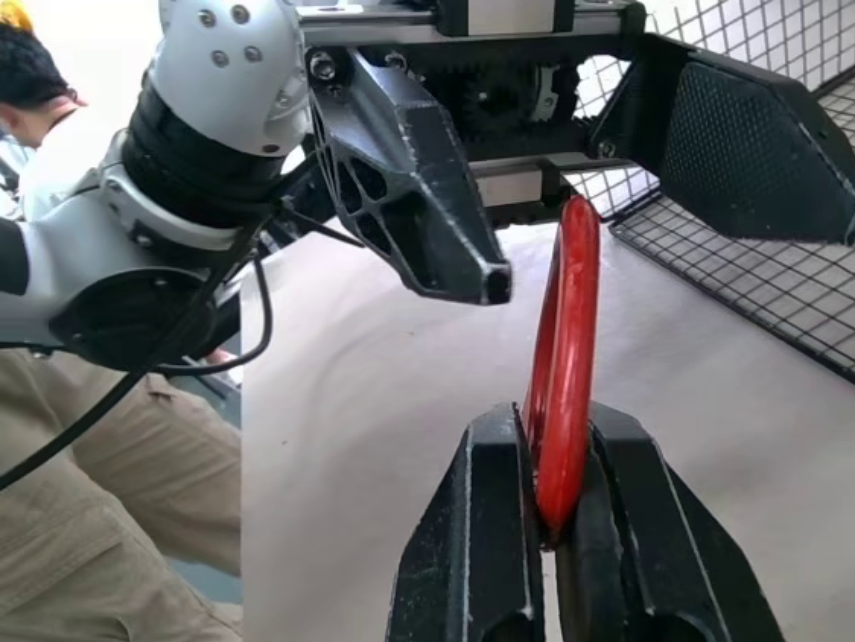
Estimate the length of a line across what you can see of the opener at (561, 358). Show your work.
Actual span ≈ 4.1 cm
Edges: (546, 526), (576, 196)
Span in the image = √((576 - 546)² + (526 - 196)²) = 331 px
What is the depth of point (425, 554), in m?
0.07
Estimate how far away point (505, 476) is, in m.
0.07
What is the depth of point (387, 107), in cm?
9.6
